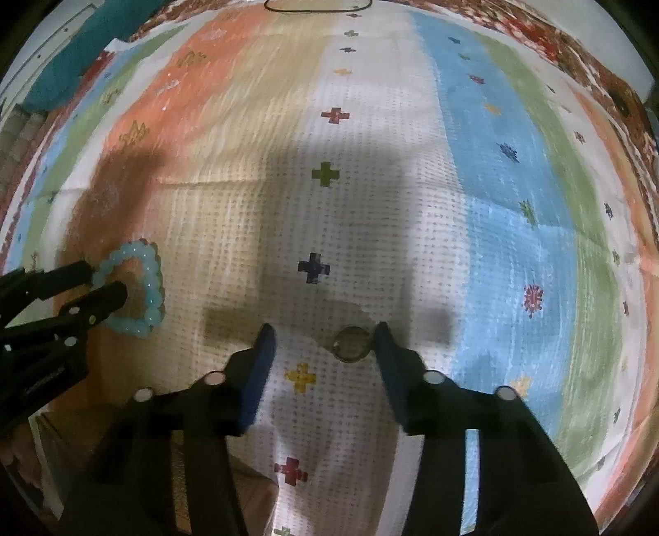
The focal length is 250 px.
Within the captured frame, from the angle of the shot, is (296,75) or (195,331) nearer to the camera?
(195,331)

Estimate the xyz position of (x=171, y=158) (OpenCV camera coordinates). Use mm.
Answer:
(-119, -84, 152)

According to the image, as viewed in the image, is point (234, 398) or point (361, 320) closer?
point (234, 398)

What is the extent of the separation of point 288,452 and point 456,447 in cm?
9.6

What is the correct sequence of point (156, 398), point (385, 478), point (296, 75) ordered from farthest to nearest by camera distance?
point (296, 75), point (385, 478), point (156, 398)

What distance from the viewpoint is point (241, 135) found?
15.4 centimetres

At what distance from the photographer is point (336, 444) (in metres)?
0.11

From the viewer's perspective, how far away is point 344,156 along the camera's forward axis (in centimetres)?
14.5

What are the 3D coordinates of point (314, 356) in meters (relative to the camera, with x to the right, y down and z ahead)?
(-0.007, 0.043, 0.119)

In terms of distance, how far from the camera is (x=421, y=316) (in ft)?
0.40

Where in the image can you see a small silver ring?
(351,344)

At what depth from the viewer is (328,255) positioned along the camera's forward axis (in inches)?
5.14

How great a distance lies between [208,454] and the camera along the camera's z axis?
45mm

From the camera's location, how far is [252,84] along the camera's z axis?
0.17 meters

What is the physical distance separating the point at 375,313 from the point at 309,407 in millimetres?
58

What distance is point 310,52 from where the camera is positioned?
0.18 metres

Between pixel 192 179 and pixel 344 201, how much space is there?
0.340ft

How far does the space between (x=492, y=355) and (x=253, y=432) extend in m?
0.14
